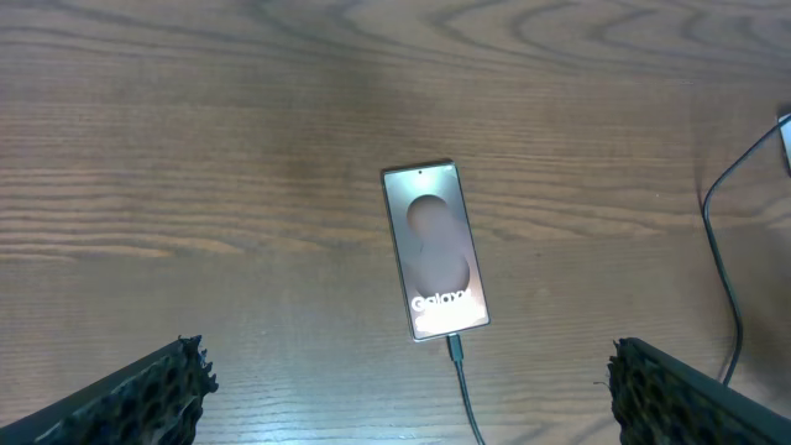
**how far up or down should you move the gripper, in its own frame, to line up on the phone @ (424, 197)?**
7.7 centimetres down

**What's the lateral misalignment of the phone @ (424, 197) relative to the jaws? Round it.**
1 inch to the right

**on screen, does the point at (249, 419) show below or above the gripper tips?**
Below

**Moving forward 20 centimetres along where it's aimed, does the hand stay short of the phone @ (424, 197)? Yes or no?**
Yes

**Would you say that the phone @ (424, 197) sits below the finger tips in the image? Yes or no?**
No

